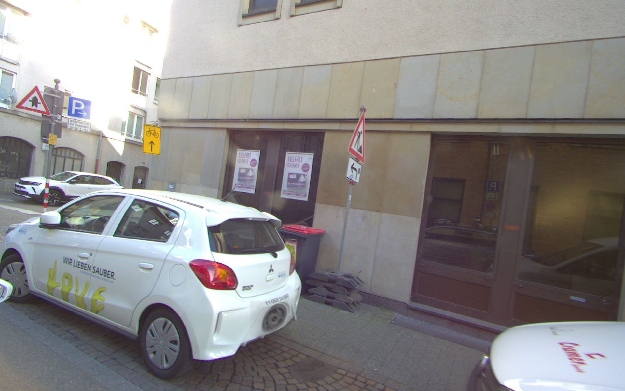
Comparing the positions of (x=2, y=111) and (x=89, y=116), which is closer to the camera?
(x=89, y=116)

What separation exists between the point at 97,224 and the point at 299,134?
12.1 feet

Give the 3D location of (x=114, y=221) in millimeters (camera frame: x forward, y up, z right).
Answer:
(3116, -156, -1931)

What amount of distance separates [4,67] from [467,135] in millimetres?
18900

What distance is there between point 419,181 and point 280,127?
2.82 meters

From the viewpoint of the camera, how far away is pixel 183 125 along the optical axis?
7.54m

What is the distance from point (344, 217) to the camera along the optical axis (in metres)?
5.49

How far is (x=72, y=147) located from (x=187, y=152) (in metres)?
13.5

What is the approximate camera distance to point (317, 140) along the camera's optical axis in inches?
235

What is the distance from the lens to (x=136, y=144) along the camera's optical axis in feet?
64.9

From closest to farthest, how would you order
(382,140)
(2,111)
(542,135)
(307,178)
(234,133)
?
(542,135)
(382,140)
(307,178)
(234,133)
(2,111)

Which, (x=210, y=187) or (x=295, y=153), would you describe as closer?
(x=295, y=153)

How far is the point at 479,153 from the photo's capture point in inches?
186

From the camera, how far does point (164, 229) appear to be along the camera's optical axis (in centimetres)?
343

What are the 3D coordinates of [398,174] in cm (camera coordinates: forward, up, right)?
(511, 45, 135)

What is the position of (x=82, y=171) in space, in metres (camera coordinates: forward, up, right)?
(17.41, 1.68, -12.55)

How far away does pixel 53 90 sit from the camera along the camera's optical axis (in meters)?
15.7

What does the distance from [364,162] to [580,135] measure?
279cm

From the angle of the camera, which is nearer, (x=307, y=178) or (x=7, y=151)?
(x=307, y=178)

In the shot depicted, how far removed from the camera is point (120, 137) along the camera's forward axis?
1902 cm

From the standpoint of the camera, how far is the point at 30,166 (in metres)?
15.5

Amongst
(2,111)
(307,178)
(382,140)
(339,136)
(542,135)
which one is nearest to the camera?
(542,135)

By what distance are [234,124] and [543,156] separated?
5434mm
